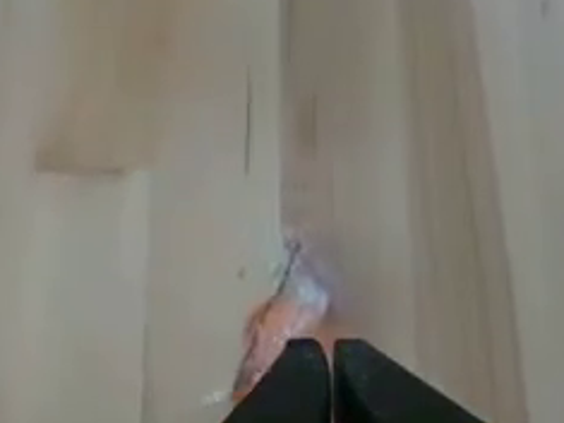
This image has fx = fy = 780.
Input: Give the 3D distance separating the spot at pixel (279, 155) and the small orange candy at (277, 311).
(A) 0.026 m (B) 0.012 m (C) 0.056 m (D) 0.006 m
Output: (C) 0.056 m
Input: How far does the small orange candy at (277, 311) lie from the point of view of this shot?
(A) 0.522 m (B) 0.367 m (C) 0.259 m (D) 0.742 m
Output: (C) 0.259 m
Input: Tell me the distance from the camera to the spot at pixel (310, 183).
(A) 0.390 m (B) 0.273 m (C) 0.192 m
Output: (B) 0.273 m
